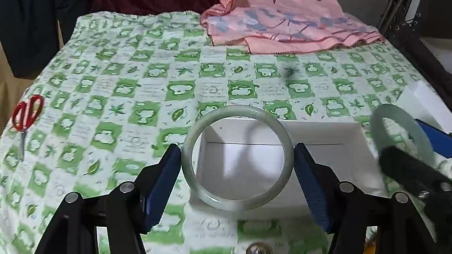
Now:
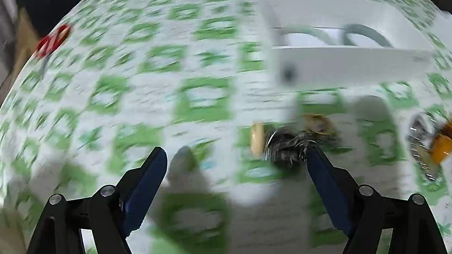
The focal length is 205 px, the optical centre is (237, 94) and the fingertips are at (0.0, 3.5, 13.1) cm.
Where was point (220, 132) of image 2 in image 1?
[176, 252]
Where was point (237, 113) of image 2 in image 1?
[190, 238]
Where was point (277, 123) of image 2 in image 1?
[223, 248]
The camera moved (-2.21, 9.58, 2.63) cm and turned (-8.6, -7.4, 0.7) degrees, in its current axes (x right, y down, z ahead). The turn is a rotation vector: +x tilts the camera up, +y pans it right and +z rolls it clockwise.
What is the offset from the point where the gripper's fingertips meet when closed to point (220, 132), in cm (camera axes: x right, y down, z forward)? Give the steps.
Match in image 1: (176, 252)
Lens distortion: too large to triangulate
Depth: about 13.8 cm
Right of the camera = (x - centre x) * depth / focal length = (220 - 237) * 13.8 / 205 = -1.1 cm
Down from the camera = (y - centre y) * depth / focal length = (132 - 94) * 13.8 / 205 = 2.6 cm
Offset = (right, down, depth) - fingertips = (-1.1, 2.6, 13.8) - (0.0, 3.5, 13.1) = (-1.1, -0.9, 0.7) cm
Between the fingers? maybe
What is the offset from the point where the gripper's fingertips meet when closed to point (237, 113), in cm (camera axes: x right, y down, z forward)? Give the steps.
Match in image 1: (190, 238)
Lens distortion: too large to triangulate
Depth: about 14.8 cm
Right of the camera = (x - centre x) * depth / focal length = (237 - 237) * 14.8 / 205 = 0.0 cm
Down from the camera = (y - centre y) * depth / focal length = (113 - 94) * 14.8 / 205 = 1.4 cm
Offset = (right, down, depth) - fingertips = (0.0, 1.4, 14.8) - (0.0, 3.5, 13.1) = (0.0, -2.1, 1.7) cm
Between the fingers? no
